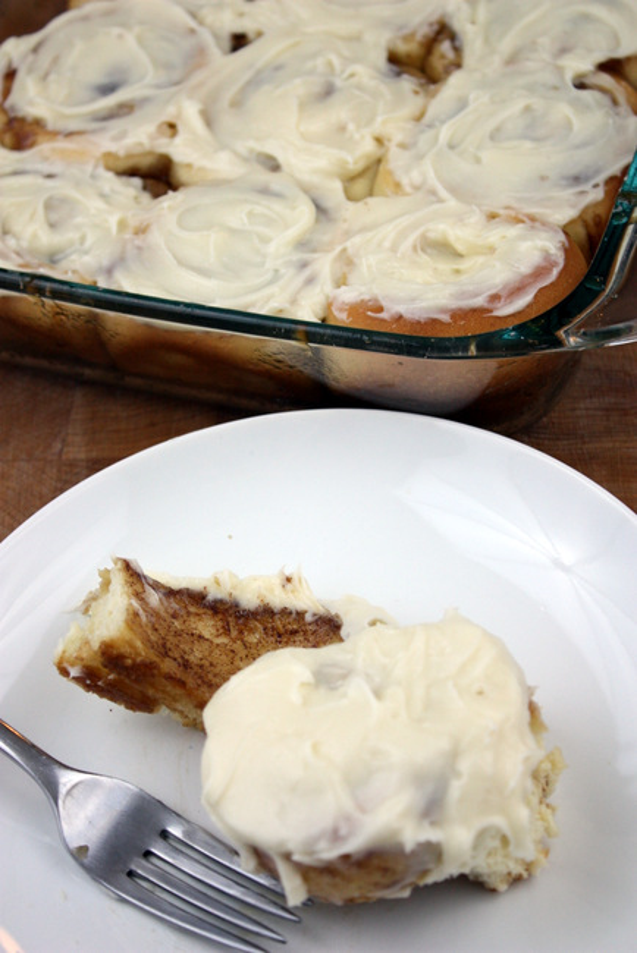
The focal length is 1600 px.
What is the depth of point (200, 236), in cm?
53.3
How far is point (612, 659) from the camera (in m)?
0.43
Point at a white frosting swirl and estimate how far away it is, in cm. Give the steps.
Position in the image: (376, 751)
Edge pixels: (203, 768), (532, 733)
Span in pixels = √((532 − 203)² + (768 − 733)²) = 331 px
Physical span ≈ 7.6 cm
Depth = focal length × physical span ÷ span in pixels = 1600 × 7.6 ÷ 331 = 36.7 cm
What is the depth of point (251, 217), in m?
0.54
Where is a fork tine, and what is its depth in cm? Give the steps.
Position in the image: (195, 896)
Edge pixels: (134, 864), (284, 942)
Span in pixels = √((284 − 134)² + (942 − 864)²) = 169 px
Physical span ≈ 4.2 cm
Depth = focal length × physical span ÷ span in pixels = 1600 × 4.2 ÷ 169 = 39.8 cm
